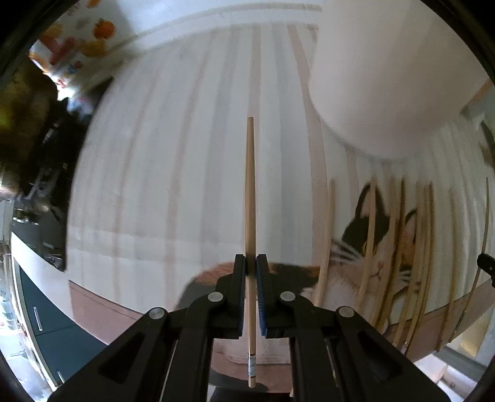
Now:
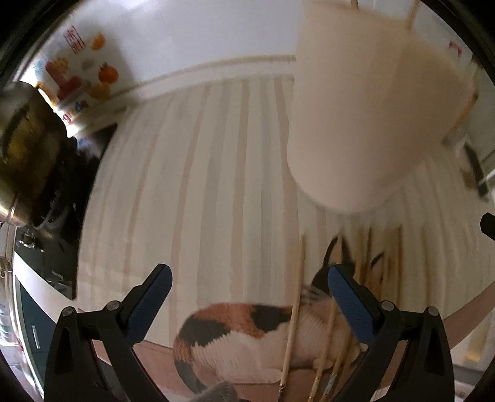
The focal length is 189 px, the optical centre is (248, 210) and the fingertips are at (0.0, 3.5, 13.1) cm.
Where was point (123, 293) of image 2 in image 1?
[113, 255]
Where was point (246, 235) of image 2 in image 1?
[262, 179]
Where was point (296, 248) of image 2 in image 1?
[324, 194]
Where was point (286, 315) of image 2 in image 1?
[312, 278]
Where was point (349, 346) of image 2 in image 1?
[379, 317]
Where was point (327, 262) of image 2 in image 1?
[360, 213]
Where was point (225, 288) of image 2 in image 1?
[236, 243]
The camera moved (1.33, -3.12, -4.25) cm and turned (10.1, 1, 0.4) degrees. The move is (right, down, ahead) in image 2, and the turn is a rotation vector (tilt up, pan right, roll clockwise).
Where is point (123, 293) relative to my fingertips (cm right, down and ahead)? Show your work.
In image 1: (113, 255)
Lens distortion: too large to triangulate
Estimated depth ≈ 21.1 cm
Right of the camera ≈ -18.2 cm
Down from the camera ≈ 12.0 cm
From the fingertips = (right, down, depth) − fingertips = (-18.2, 12.0, 21.1) − (0.0, 3.5, 13.1) = (-18.2, 8.5, 8.0) cm
Between the fingers? no
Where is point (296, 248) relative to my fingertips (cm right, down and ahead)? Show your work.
In image 1: (324, 194)
Lens distortion: too large to triangulate
Estimated depth ≈ 21.4 cm
Right of the camera ≈ 5.6 cm
Down from the camera ≈ 4.5 cm
From the fingertips = (right, down, depth) − fingertips = (5.6, 4.5, 21.4) − (0.0, 3.5, 13.1) = (5.6, 1.0, 8.3) cm
Between the fingers? no
